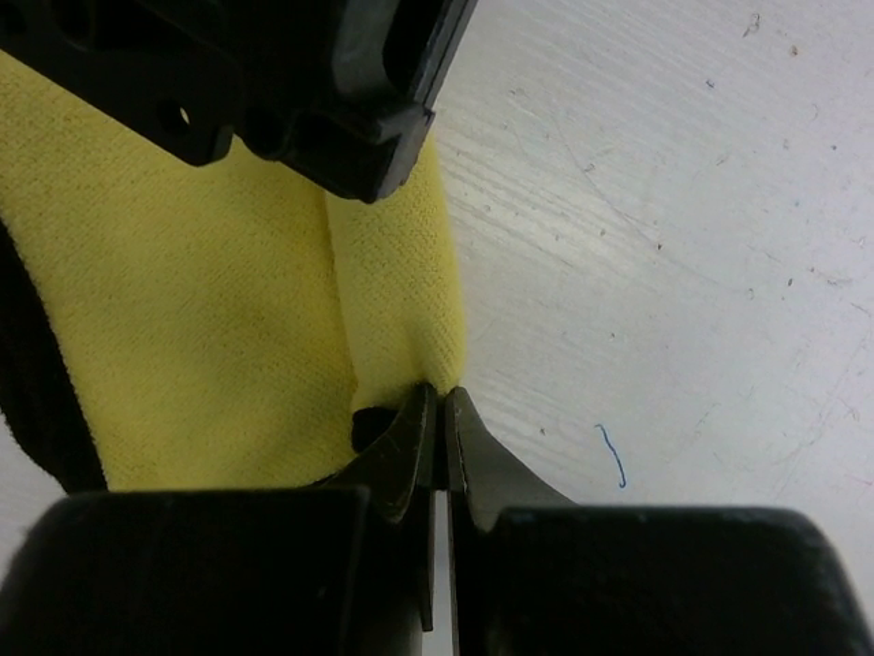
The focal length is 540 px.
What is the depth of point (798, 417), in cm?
17.7
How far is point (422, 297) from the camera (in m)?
0.139
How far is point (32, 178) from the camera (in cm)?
12.8
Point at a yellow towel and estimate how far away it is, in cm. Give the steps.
Pixel: (235, 308)
Edge pixels: (29, 272), (453, 262)
Size in pixels = √((453 − 29)² + (272 − 262)²) = 424 px
Real size ≈ 10.7 cm
Depth = focal length × real size / size in pixels = 540 × 10.7 / 424 = 13.6 cm
